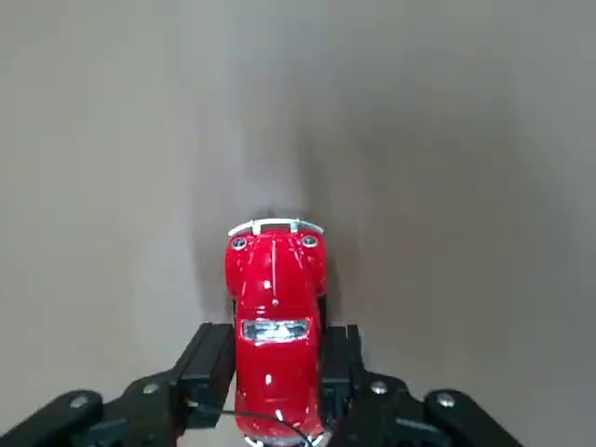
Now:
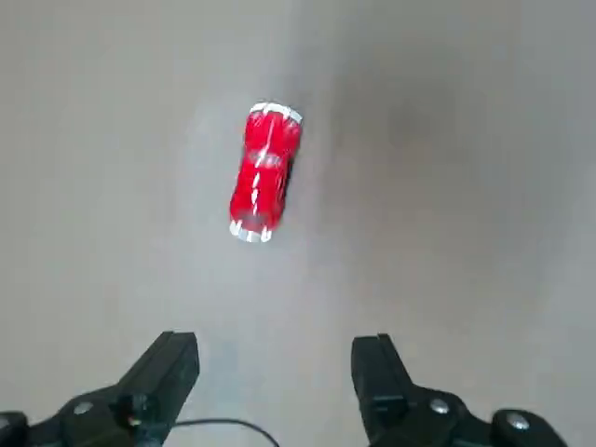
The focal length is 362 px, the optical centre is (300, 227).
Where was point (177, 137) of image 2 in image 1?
[125, 309]
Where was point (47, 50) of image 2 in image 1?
out of view
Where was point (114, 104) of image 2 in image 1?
[21, 284]
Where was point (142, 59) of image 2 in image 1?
[47, 206]
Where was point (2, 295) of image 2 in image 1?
out of view
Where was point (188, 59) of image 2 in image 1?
[112, 186]
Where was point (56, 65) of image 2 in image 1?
out of view
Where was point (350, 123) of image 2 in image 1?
[402, 211]
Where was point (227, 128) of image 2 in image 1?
[198, 276]
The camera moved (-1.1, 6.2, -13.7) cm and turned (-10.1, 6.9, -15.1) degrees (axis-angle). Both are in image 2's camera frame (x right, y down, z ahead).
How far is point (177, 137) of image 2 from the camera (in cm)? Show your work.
In image 1: (125, 309)
Lens distortion: small
With the camera's turn undone = (125, 309) rotated by (10.1, -6.9, 15.1) degrees = (63, 191)
Shift in x = 63 − 177 = -114 px
Pixels from centre = 63 − 300 = -237 px
Depth = (focal length × move right − pixels from centre × move ahead) / shift = (362 × (-1.1) − (-237) × (-13.7)) / (-114) = (-398.2 − 3246.9) / (-114) = -3645.1 / (-114) = 32.0 cm
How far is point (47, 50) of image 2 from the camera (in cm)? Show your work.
In image 1: out of view, so can't triangulate
Depth by eye ≈ 30.1 cm
